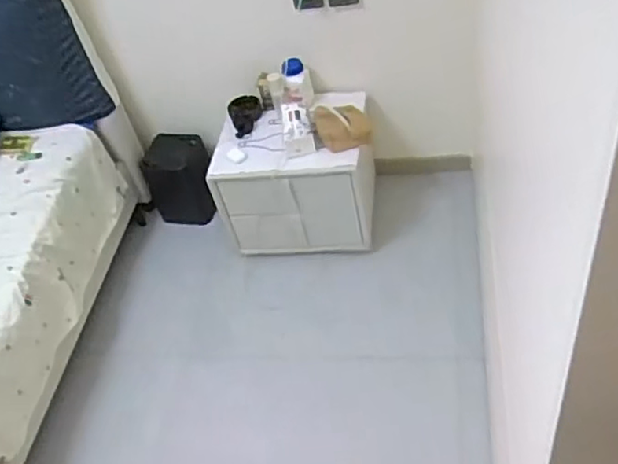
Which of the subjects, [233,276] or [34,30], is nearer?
[34,30]

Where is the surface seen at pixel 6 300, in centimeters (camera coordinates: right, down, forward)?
(-74.6, 16.8, 155.1)

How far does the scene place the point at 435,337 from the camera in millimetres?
1775

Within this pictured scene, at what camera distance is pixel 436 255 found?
1.896 meters

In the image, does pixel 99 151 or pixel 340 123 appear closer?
pixel 340 123

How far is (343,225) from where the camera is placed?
1859 millimetres

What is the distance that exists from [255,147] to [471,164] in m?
0.746

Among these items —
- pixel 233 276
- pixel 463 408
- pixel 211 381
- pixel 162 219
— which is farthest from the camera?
pixel 162 219

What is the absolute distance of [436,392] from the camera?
1697 mm

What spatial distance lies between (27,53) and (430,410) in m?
1.491

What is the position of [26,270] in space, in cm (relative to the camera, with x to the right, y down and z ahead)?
(-73.6, 10.1, 163.7)

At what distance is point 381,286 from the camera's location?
6.249 feet

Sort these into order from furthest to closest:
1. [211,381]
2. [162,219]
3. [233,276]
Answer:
[162,219]
[233,276]
[211,381]

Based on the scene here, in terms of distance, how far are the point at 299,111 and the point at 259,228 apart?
15.20 inches

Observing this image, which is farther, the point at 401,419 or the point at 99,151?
the point at 99,151

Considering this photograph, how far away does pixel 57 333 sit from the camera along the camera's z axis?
170.1 centimetres

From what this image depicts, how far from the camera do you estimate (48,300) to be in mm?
1687

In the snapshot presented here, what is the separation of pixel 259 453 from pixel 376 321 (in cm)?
49.6

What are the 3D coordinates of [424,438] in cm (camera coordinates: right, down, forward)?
(30.0, 53.8, 163.9)

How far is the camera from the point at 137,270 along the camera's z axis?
204.4cm

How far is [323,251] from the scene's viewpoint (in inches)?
80.67

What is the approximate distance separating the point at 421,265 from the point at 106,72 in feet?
3.928

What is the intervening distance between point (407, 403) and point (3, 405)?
102.2 centimetres
